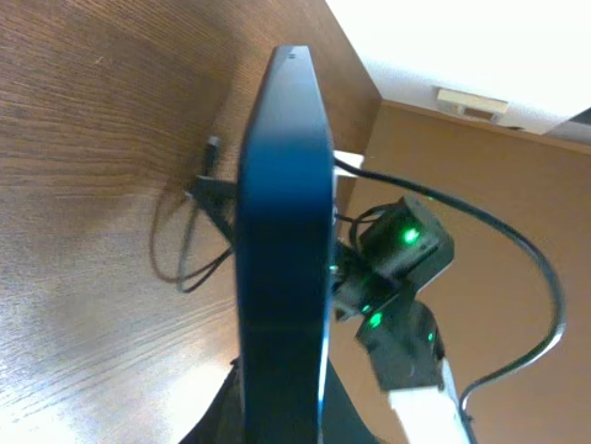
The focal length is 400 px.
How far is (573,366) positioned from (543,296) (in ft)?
0.519

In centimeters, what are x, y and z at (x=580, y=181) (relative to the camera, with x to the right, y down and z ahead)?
(61.2, -8.6, 85.4)

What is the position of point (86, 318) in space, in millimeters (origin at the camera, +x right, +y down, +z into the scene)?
(-155, 72, 295)

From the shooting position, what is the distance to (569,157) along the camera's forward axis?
86.3 centimetres

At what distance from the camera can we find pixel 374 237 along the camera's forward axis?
0.358 meters

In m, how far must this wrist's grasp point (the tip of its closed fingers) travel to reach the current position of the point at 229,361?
0.543

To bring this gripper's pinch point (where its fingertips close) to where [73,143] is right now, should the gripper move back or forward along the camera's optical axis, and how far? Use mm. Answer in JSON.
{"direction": "forward", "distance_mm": 142}

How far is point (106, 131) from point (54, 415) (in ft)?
0.707

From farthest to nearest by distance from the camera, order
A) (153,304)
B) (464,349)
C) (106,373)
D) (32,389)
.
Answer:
1. (464,349)
2. (153,304)
3. (106,373)
4. (32,389)

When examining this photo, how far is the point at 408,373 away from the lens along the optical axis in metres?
0.352

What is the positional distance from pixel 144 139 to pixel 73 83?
0.070m

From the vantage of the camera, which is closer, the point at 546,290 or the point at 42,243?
the point at 42,243

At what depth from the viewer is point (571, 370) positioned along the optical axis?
855mm

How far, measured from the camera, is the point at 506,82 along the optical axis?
605 millimetres

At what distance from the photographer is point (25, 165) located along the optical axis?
215 millimetres

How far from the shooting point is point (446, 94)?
0.739 meters

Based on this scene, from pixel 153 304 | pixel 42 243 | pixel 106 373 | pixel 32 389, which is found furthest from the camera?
pixel 153 304

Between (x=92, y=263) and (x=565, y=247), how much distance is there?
3.049 ft

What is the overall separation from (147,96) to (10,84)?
0.311ft

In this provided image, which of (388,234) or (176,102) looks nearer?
(176,102)

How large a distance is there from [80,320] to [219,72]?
229 mm

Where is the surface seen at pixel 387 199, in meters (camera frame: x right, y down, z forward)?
(0.230, -0.057, 1.008)

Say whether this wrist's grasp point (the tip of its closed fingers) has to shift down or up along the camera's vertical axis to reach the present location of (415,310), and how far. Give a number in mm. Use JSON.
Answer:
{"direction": "down", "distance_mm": 48}

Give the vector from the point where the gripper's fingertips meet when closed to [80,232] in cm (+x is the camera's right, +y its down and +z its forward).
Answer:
(-14.2, -2.7, 16.9)

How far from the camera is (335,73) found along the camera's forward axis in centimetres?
61.4

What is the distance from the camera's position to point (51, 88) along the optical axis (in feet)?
0.701
